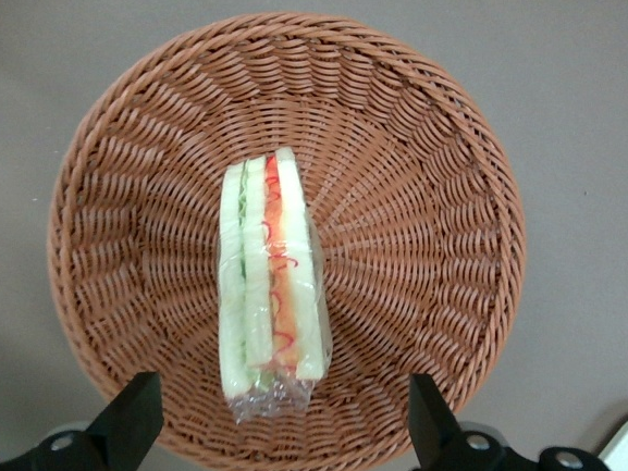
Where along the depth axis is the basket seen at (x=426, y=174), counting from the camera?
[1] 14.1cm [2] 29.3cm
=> 2
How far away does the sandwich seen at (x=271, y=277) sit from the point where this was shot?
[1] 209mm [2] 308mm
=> 1
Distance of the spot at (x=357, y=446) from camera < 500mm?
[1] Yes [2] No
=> 1
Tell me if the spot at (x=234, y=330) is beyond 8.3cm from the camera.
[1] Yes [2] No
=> 1
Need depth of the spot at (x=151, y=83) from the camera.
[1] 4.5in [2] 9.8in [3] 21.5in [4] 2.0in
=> 2
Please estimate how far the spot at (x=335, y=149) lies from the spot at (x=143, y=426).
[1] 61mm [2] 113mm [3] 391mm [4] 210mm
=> 4
